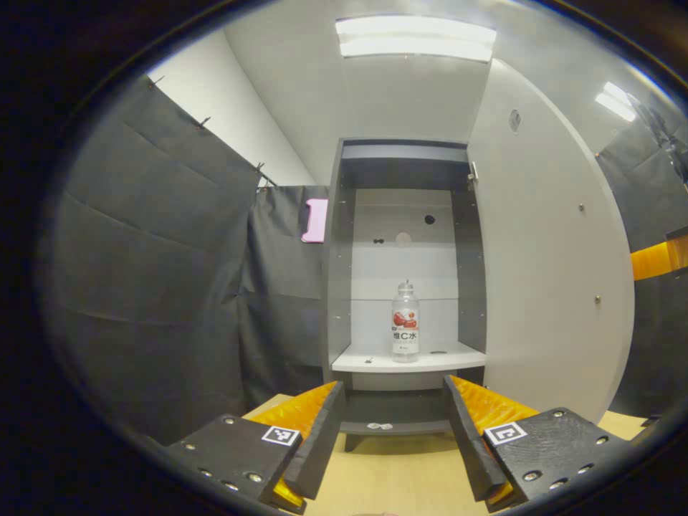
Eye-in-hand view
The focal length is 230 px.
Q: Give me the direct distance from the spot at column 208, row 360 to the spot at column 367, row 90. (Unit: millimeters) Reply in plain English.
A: Going straight from the spot at column 208, row 360 to the spot at column 367, row 90 covers 1033 millimetres.
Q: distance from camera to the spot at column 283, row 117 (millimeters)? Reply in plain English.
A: From the lens, the spot at column 283, row 117 is about 783 millimetres away.
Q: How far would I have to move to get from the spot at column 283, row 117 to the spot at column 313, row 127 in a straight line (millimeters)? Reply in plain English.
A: The estimated distance from the spot at column 313, row 127 to the spot at column 283, row 117 is 152 millimetres.
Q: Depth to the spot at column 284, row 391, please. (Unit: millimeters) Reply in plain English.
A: Along the camera's viewing axis, the spot at column 284, row 391 is 470 millimetres out.
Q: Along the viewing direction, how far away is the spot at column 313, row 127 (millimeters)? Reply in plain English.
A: The camera is separated from the spot at column 313, row 127 by 859 millimetres.
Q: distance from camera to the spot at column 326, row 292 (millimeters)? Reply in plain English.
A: The distance between the lens and the spot at column 326, row 292 is 203 millimetres.
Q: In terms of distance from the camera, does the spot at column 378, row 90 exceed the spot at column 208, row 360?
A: yes
